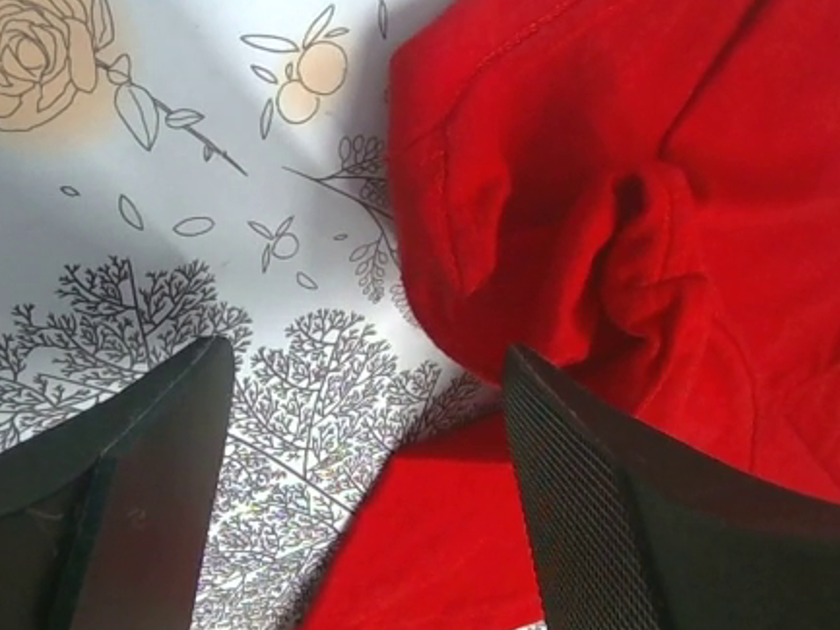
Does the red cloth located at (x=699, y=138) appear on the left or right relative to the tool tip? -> right
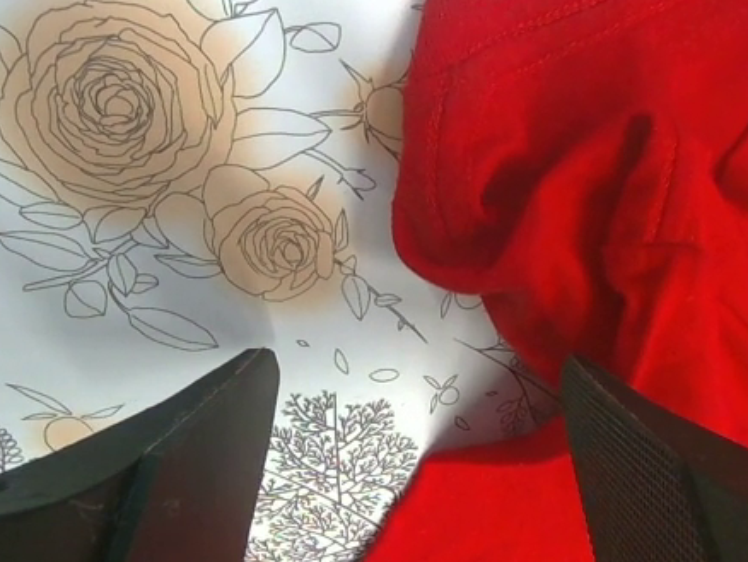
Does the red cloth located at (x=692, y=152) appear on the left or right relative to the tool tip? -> right
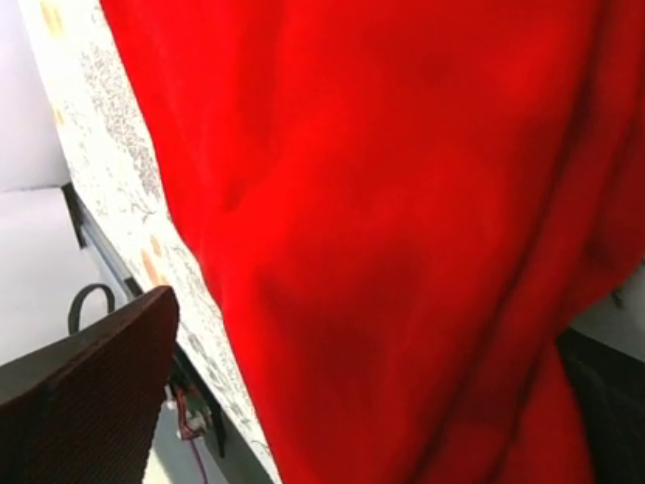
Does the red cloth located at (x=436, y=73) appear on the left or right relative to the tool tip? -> right
